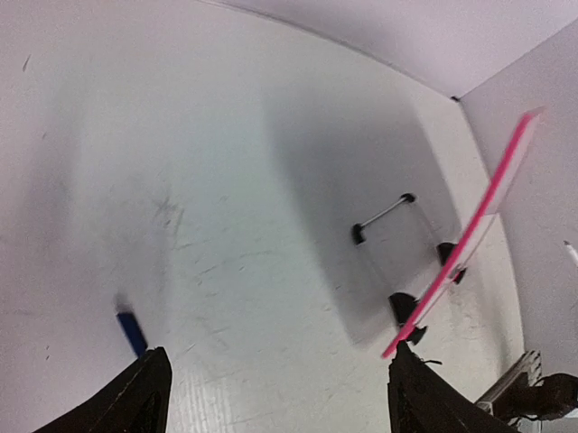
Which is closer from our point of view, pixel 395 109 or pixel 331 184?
pixel 331 184

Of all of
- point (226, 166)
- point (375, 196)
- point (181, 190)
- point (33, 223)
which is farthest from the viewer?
point (375, 196)

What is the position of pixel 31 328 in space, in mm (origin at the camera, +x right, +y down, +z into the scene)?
(-210, 99, 185)

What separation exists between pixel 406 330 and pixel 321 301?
10.2 cm

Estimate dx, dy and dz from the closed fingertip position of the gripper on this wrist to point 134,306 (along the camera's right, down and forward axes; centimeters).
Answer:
(-12.8, 3.1, 14.4)

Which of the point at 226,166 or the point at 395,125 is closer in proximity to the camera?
the point at 226,166

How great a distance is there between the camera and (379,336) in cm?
34.7

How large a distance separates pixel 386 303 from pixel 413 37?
1.848 feet

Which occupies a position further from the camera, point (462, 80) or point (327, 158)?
point (462, 80)

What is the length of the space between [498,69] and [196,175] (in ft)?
2.801

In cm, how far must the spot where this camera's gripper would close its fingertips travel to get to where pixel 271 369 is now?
20.7

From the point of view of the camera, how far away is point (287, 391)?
27.2 centimetres

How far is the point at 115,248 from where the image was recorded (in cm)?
24.6

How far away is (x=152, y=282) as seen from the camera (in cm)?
25.2

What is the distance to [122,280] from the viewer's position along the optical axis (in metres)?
0.240

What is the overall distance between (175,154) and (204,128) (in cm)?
4.9

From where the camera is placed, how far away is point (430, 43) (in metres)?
0.581

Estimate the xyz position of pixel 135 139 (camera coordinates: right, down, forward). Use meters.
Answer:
(-0.151, -0.074, 0.288)

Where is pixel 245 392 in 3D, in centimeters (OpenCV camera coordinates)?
(-3.4, 17.1, 25.4)

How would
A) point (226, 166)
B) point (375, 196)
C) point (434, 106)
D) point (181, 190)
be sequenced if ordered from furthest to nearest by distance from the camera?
point (434, 106), point (375, 196), point (226, 166), point (181, 190)

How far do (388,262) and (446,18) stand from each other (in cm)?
54.0

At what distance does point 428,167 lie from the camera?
53.2 cm

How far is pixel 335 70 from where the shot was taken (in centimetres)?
49.6

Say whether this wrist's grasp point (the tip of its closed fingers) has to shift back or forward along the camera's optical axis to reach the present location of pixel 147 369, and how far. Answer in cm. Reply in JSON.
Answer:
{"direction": "back", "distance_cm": 1.7}

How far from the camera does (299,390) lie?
0.278 metres

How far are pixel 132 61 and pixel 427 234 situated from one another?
0.495 meters

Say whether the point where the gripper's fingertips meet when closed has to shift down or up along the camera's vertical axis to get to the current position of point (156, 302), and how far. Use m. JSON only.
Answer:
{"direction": "down", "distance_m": 0.029}
